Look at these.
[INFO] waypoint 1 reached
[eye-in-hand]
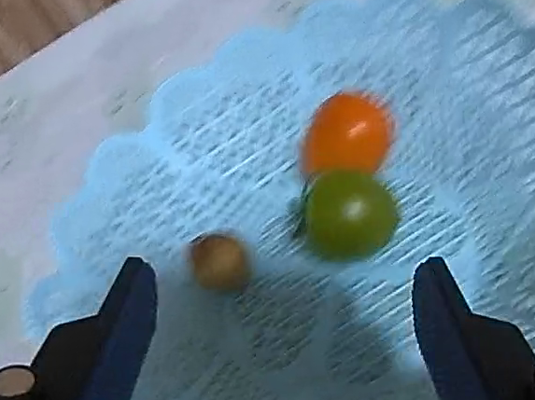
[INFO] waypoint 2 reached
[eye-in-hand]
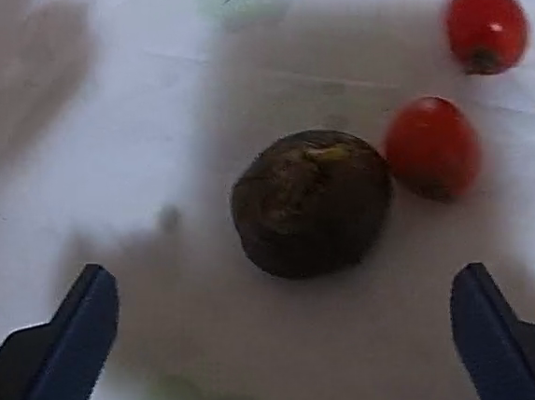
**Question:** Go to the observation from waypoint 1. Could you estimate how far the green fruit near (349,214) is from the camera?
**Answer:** About 0.198 m.

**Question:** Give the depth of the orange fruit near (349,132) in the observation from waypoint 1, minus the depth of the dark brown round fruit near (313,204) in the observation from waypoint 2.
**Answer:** 0.088 m.

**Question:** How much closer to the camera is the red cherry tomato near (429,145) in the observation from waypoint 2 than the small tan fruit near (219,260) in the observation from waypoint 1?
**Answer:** 0.079 m.

